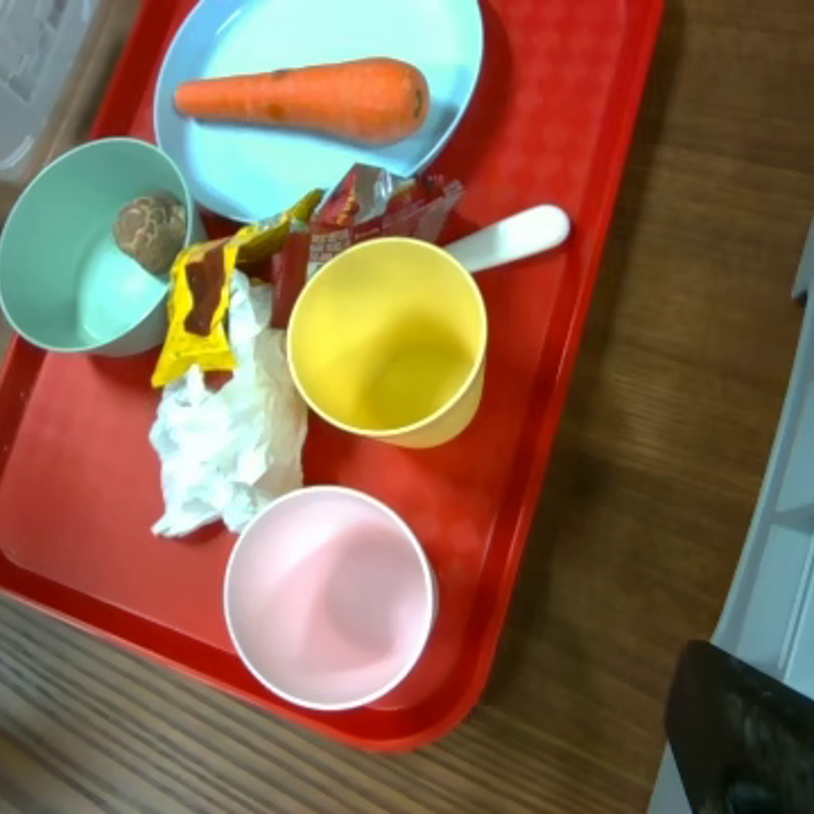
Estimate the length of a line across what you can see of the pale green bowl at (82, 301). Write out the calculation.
Real span: about 12.1 cm
Edge pixels: (57, 349), (140, 140)
Apparent span = sqrt((140 - 57)^2 + (349 - 140)^2) = 225 px
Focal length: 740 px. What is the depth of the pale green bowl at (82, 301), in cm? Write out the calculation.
Distance from the camera = focal length * real span / apparent span = 740 * 12.1 / 225 = 39.8 cm
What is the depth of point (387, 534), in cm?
30.6
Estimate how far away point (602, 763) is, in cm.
29.2
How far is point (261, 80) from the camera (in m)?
0.388
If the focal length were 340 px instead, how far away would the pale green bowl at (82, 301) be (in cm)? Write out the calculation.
Distance from the camera = focal length * real span / apparent span = 340 * 12.1 / 225 = 18.3 cm
